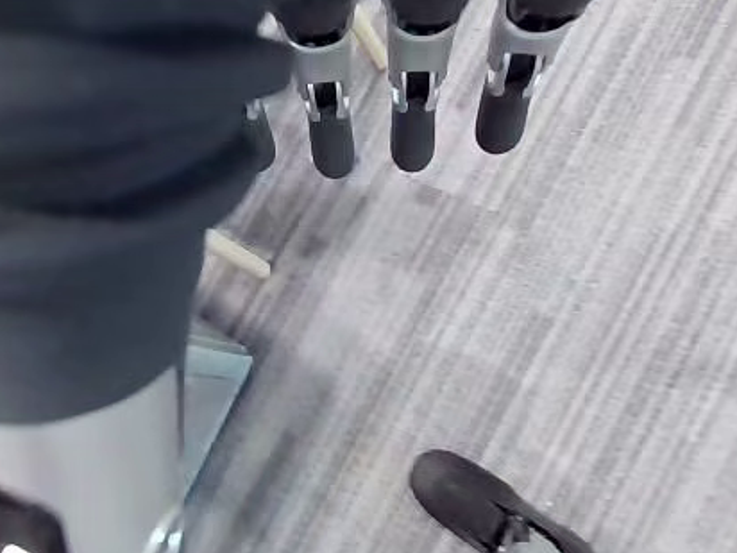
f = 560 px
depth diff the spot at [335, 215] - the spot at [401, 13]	579 millimetres
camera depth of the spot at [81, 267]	53 millimetres
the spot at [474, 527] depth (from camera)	576 millimetres
